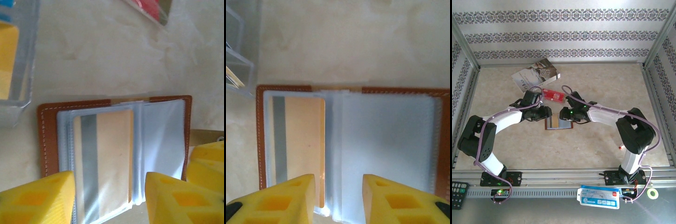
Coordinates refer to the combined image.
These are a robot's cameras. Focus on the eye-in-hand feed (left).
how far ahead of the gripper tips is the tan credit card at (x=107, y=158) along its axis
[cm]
4.5 cm
